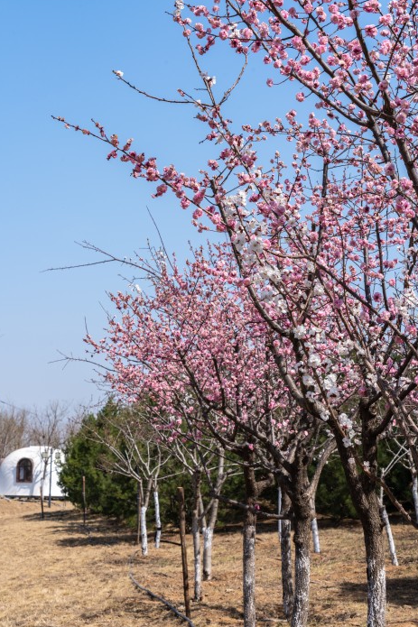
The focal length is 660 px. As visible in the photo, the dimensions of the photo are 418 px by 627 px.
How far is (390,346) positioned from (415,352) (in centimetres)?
170

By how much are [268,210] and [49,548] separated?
18.3 metres

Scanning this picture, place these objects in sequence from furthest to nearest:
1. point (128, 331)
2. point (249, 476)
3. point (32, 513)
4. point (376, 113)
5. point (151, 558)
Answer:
point (32, 513), point (151, 558), point (128, 331), point (249, 476), point (376, 113)

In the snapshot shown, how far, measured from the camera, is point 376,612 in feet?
18.3

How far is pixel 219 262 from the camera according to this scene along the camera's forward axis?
6.57 meters

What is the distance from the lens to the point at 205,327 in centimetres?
994

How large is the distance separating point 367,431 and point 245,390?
144 inches

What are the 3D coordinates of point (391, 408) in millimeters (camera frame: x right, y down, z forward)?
(1089, 566, 3920)

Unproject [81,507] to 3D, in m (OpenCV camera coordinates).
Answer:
(-5.62, 8.57, 29.06)

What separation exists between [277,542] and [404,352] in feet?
46.6

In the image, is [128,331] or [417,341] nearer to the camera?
[417,341]

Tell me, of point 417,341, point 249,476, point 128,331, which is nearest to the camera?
point 417,341

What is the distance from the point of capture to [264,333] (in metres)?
7.57

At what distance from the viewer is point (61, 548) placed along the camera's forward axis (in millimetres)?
20400

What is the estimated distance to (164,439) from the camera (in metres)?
14.3

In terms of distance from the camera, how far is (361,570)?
44.6 ft

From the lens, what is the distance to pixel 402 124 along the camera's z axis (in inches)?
156

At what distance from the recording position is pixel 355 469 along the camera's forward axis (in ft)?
18.3

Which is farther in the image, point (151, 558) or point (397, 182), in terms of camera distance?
point (151, 558)

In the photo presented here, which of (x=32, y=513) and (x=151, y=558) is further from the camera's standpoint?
(x=32, y=513)

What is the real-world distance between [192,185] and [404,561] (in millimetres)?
12334

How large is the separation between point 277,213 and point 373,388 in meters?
2.28

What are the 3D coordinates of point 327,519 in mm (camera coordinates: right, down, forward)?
(3930, 6840, 21838)
